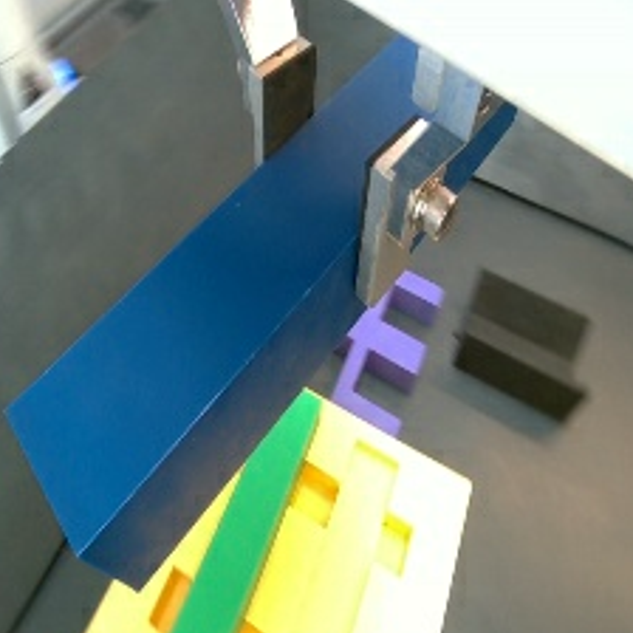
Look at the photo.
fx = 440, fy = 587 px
Estimate the distance between the camera and point (495, 549). Answer in centimetres.
40.0 centimetres
Which is more close to camera, point (125, 385) or point (453, 470)?
point (125, 385)
distance from point (549, 151) to point (12, 337) in centimetres?
62.8 centimetres
What depth does the camera see point (12, 337) at in centimetres?
36.4 centimetres
Checking: how far is point (453, 470) from point (204, 617) in centimetres?
25.3 centimetres
From the camera, how far is point (478, 312) in centimetres?
50.8 centimetres
please estimate depth for point (204, 617)
Answer in centimetres.
29.3 centimetres
Checking: how far is point (549, 151) from my camera right now in centimetres?
58.3 centimetres
